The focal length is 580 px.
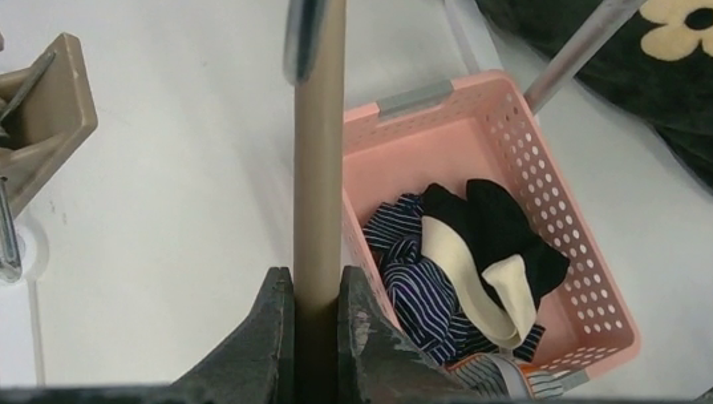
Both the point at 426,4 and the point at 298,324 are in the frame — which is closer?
the point at 298,324

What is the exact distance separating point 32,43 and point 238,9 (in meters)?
0.218

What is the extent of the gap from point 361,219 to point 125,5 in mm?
346

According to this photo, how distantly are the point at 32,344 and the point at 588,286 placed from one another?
1.664ft

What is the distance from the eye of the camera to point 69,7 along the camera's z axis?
595mm

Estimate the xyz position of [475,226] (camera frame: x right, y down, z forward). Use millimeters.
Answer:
(106, 22, 519)

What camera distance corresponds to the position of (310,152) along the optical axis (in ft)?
0.381

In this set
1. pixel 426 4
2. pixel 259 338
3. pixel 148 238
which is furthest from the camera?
pixel 426 4

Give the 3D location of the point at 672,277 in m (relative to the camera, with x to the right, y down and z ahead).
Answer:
(0.343, 0.082, 0.640)

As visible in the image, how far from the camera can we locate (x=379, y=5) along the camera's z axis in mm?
672

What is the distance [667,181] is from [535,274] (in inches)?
11.01

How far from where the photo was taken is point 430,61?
0.663 metres

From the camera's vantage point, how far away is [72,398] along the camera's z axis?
3.4 cm

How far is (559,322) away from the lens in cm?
59.0

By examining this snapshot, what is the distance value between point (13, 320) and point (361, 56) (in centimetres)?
43.7

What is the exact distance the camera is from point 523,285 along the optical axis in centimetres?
48.6

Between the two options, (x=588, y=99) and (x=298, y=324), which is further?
(x=588, y=99)

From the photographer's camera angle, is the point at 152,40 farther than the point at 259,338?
Yes

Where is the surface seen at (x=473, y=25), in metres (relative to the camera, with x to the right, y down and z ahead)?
(0.134, -0.203, 0.669)

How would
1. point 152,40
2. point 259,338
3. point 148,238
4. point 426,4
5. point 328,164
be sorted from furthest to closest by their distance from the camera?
point 426,4, point 152,40, point 148,238, point 328,164, point 259,338

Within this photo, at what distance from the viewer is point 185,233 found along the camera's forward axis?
1.805 ft

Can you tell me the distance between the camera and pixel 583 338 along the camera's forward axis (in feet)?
1.908

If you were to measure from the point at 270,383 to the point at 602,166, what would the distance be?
2.160 feet
